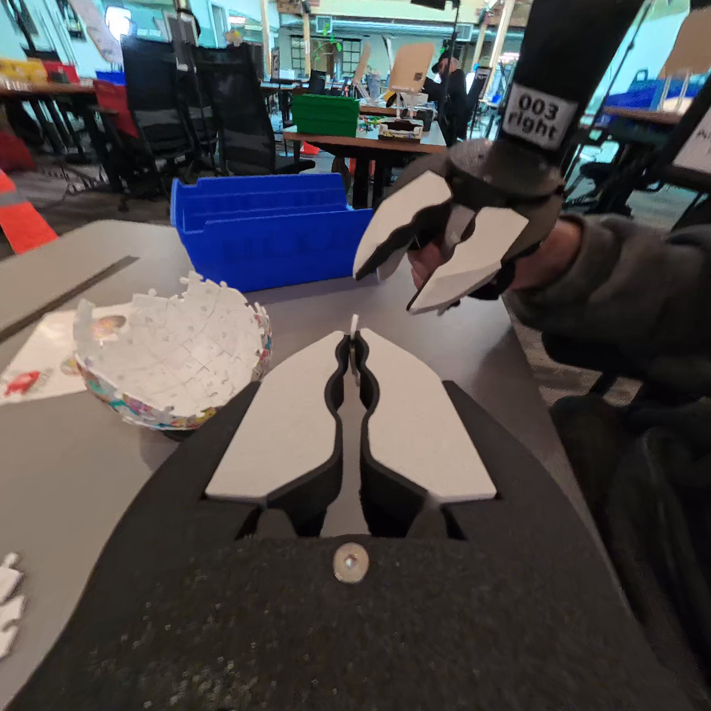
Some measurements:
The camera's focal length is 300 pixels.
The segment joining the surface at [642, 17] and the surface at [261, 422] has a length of 4.811 meters.
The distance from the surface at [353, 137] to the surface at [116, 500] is 1.569 meters.
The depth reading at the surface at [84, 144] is 3.989 meters.
